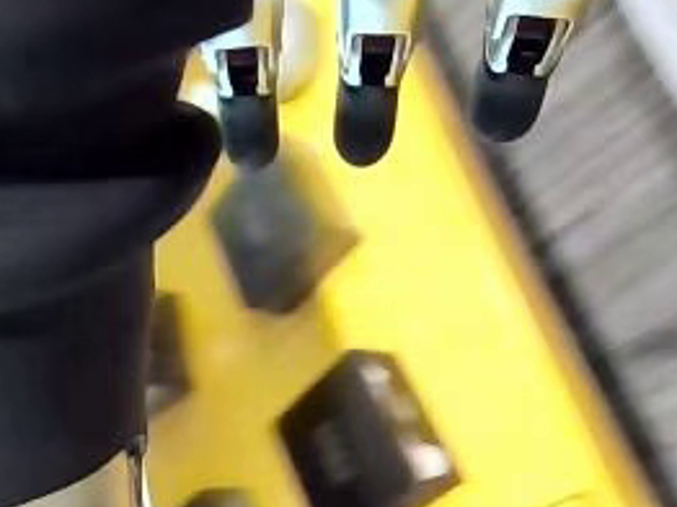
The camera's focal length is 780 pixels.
Which is at less depth: the spot at [660, 309] or the spot at [406, 278]?

the spot at [406, 278]

Which is at less depth: the spot at [375, 244] or the spot at [502, 451]?

the spot at [502, 451]

Which is at less depth: the spot at [259, 446] or the spot at [440, 446]?

the spot at [440, 446]

What distance separates the spot at [412, 259] from the camera? Report lengths in meters.

0.527 metres

How far apart are the spot at [502, 451] and the spot at [440, 446] in real space, point to point? Report lengths in meters.

0.040 metres

Find the real distance, not the image one, between the spot at [412, 259] and the spot at [660, 309]. Report lengths in meters.

0.238 metres

